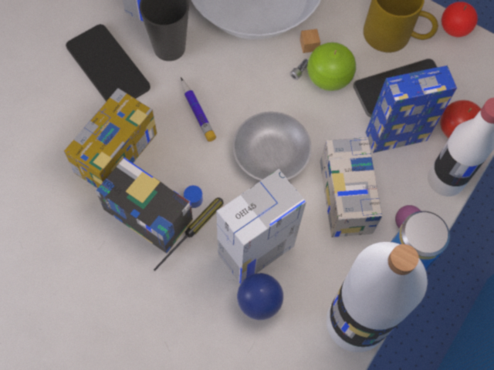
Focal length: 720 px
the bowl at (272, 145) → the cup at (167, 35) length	239 millimeters
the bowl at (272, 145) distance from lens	1161 millimeters
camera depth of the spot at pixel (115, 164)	1084 millimeters
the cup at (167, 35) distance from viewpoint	1141 millimeters
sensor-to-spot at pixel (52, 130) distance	1166 millimeters
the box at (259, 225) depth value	916 millimeters
